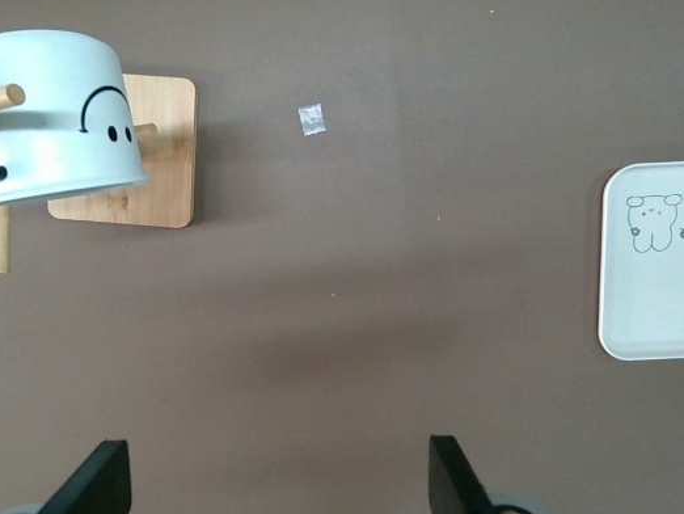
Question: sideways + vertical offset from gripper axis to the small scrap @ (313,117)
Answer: 0.9 cm right / 17.8 cm up.

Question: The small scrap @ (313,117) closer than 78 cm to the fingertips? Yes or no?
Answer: Yes.

